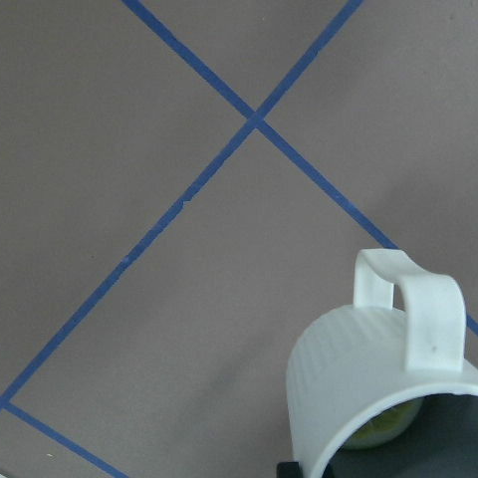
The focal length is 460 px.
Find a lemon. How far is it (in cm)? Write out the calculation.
Pixel: (392, 422)
Edges: (346, 449), (420, 406)
Apparent span = sqrt((420 - 346)^2 + (449 - 406)^2) = 86 px
Real span: about 4.9 cm
Distance = focal length * real span / apparent span = 460 * 4.9 / 86 = 26.2 cm
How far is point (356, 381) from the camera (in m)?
0.18
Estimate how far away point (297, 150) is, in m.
0.44
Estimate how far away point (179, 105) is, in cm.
41.8
